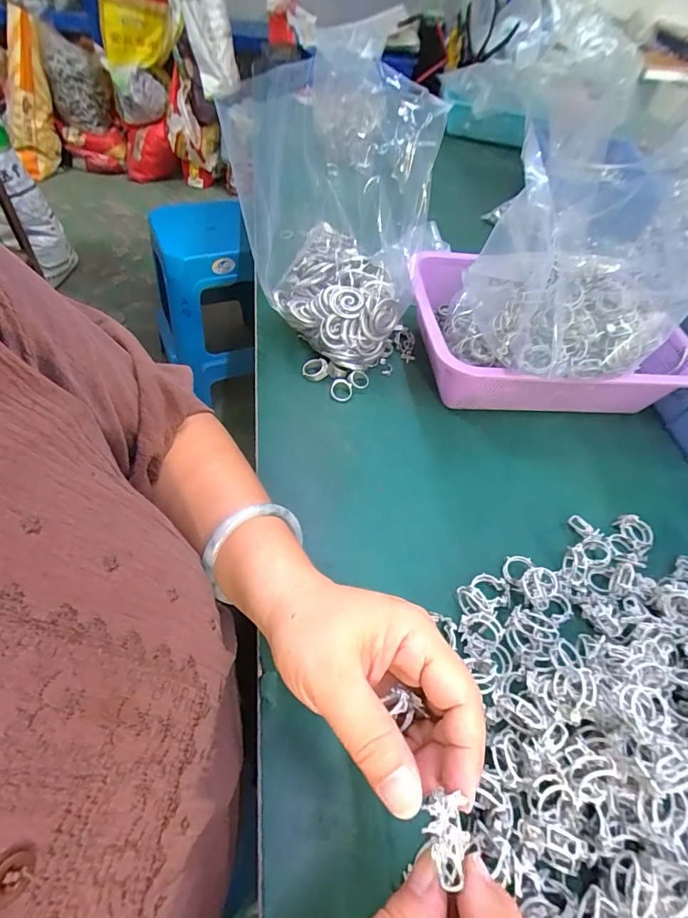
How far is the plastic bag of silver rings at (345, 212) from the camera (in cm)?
45.0
